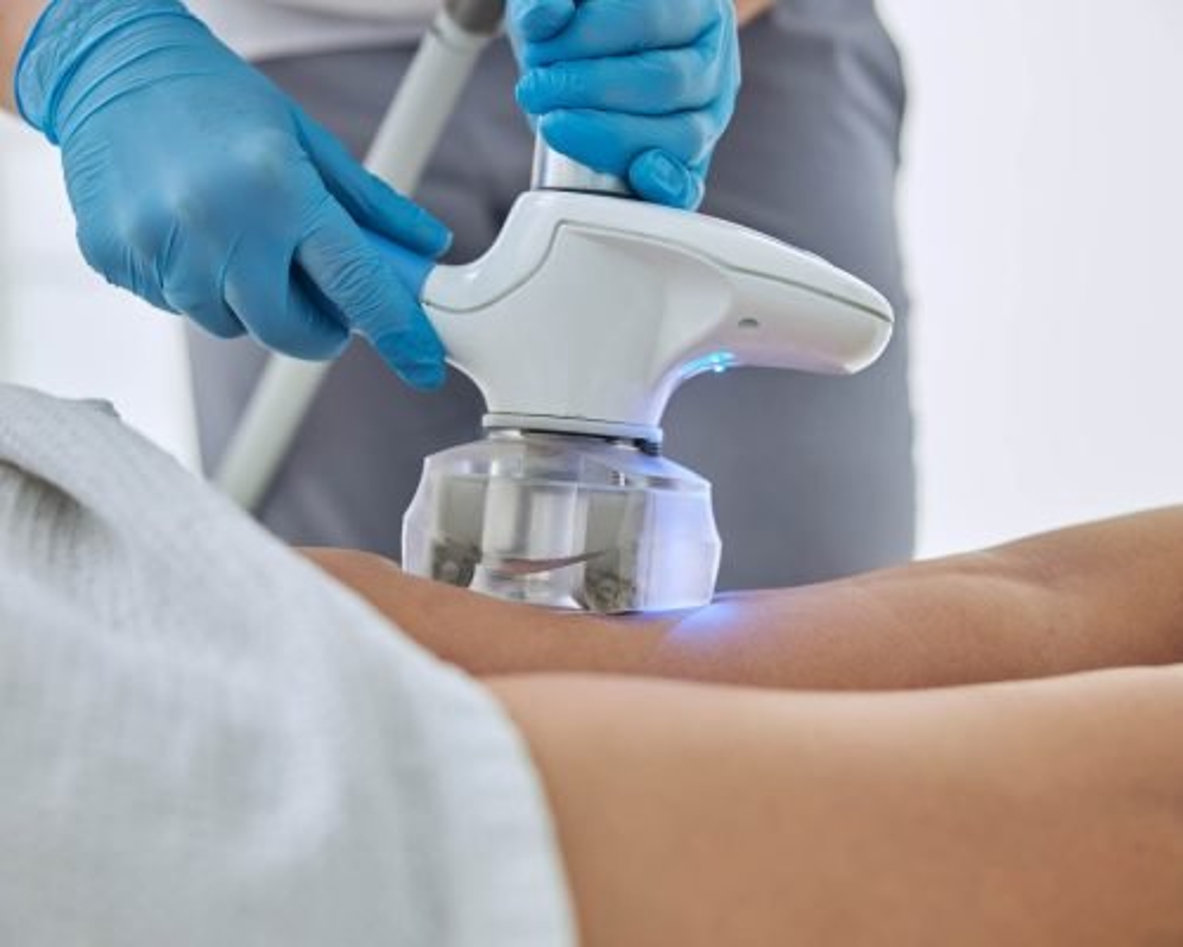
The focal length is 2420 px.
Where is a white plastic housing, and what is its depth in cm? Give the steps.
Position in the image: (637, 311)
Edges: (434, 316), (888, 306)
Apparent size = √((888 - 434)² + (316 - 306)²) = 454 px
Real size ≈ 16.9 cm
Distance from the camera = focal length · real size / apparent size = 2420 · 16.9 / 454 = 90.1 cm
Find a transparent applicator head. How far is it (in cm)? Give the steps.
Position in the image: (564, 524)
Edges: (410, 507), (720, 545)
Apparent size = √((720 - 410)² + (545 - 507)²) = 312 px
Real size ≈ 11.6 cm
Distance from the camera = focal length · real size / apparent size = 2420 · 11.6 / 312 = 90.0 cm
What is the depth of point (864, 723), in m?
0.696
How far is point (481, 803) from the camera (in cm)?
64.0
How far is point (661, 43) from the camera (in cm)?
102.5
